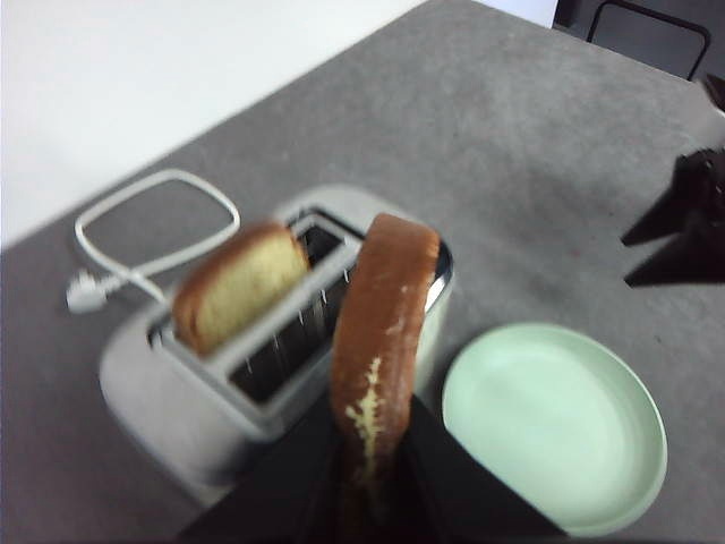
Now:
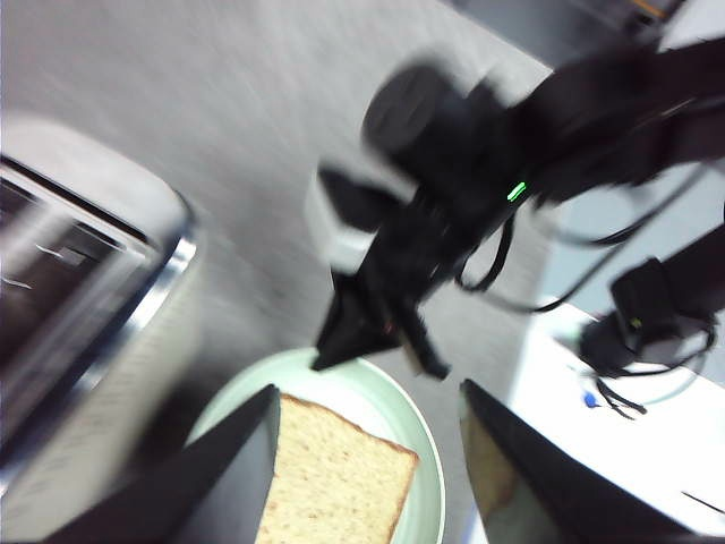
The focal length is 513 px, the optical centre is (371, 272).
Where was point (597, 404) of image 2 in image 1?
out of view
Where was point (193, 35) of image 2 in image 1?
[435, 125]
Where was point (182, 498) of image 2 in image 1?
on the gripper
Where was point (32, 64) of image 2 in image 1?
[318, 153]
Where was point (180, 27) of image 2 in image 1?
[426, 119]
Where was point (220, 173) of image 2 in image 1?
[454, 235]
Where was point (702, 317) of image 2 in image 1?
out of view
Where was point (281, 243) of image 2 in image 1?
[508, 295]
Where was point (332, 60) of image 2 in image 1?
[558, 135]
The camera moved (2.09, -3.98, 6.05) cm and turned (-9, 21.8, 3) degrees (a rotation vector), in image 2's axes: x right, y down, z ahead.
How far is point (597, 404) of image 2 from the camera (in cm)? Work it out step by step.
Same point in image 1: out of view, so can't triangulate
Estimated depth: about 55.8 cm
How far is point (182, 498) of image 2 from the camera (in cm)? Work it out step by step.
Same point in image 1: it moves with the camera, so can't triangulate
Estimated depth: about 7.5 cm
